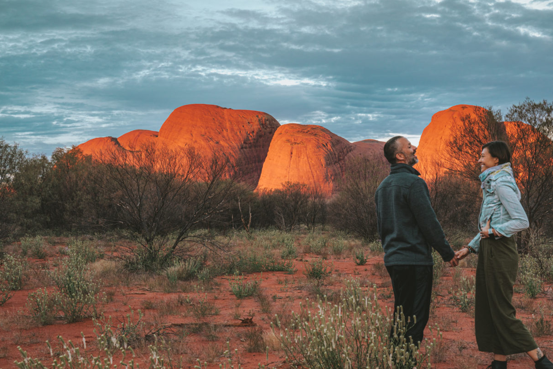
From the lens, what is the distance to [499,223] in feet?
9.66

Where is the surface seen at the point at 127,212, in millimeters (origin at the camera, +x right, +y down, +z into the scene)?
(-3956, 747, 10697)

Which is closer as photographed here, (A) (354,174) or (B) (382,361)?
(B) (382,361)

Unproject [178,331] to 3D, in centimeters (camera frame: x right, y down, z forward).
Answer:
(-122, 184, 503)

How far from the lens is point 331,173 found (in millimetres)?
44776

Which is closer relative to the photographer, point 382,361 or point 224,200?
point 382,361

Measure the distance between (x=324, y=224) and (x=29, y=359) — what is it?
24796 mm

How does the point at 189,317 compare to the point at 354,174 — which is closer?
the point at 189,317

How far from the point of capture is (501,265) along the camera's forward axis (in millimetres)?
2944

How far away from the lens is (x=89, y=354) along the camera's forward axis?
4.21 meters

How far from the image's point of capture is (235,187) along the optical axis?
37.1ft

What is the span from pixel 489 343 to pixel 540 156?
9892 mm

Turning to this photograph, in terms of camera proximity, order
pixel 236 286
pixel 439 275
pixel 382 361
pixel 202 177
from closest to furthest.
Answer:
pixel 382 361 < pixel 236 286 < pixel 439 275 < pixel 202 177

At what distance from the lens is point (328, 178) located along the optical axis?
44.5 metres

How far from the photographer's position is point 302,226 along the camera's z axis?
85.1 ft

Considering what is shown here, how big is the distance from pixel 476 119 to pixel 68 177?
20.3 m

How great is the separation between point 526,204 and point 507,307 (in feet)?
30.4

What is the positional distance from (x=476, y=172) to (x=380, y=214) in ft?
36.7

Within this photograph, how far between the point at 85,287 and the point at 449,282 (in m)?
6.80

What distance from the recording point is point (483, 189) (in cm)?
332

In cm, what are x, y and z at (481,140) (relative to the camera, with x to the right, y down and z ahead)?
(693, -149, 1295)

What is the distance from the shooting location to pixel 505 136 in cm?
1237

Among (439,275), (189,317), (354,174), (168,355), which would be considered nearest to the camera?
(168,355)
